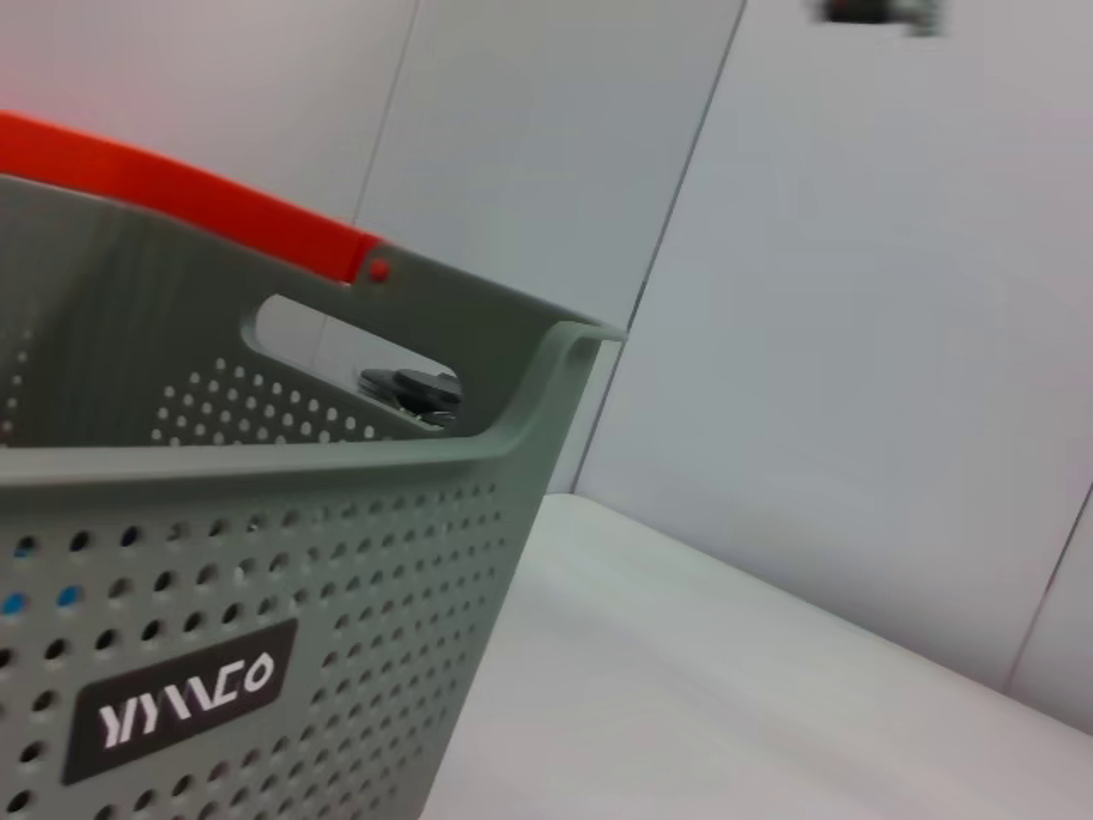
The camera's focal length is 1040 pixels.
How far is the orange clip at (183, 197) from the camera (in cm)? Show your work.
Real size ≈ 2.3 cm
Endpoints: (177, 218), (194, 165)
Apparent size = √((194 - 177)² + (218 - 165)²) = 56 px
Distance = focal length × real size / apparent size = 1040 × 2.3 / 56 = 42.7 cm
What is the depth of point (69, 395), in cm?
45.3
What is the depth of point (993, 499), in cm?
81.7
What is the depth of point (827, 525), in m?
0.87
